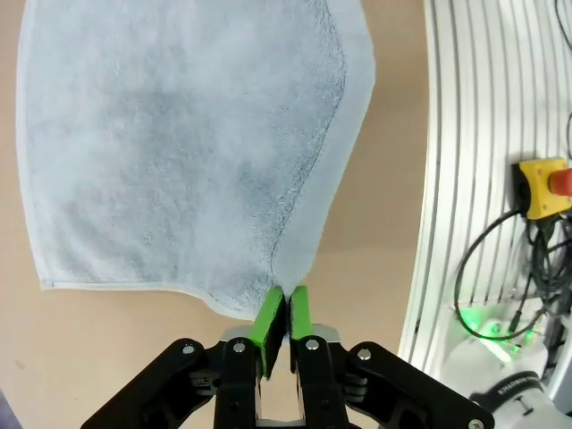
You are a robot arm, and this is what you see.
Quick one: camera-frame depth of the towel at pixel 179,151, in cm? It's roughly 25.5 cm from the lens.
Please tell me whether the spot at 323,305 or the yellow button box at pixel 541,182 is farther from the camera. The yellow button box at pixel 541,182 is further.
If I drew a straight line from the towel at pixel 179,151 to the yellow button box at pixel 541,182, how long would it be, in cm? I'd say 43.9 cm.
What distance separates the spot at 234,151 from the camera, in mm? 248 mm from the camera.
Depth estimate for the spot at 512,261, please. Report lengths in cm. Maybe 42.2 cm.
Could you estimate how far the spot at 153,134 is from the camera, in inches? About 9.9 in from the camera.
